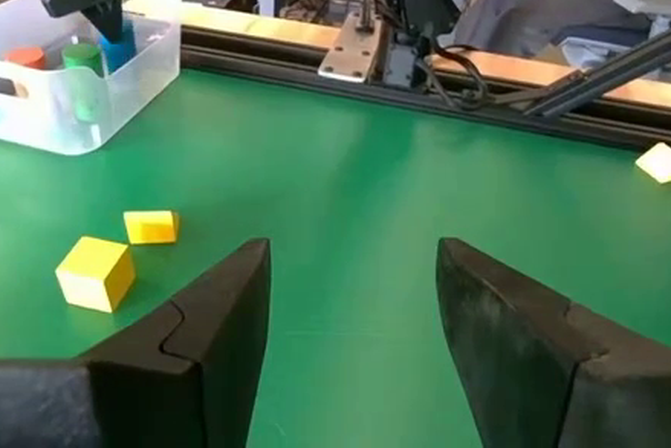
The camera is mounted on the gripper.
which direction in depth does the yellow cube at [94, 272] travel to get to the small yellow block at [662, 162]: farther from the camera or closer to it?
Farther
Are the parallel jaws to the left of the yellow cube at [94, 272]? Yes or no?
No
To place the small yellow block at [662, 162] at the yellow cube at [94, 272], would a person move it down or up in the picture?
Down
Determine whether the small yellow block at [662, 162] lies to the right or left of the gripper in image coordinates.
Right
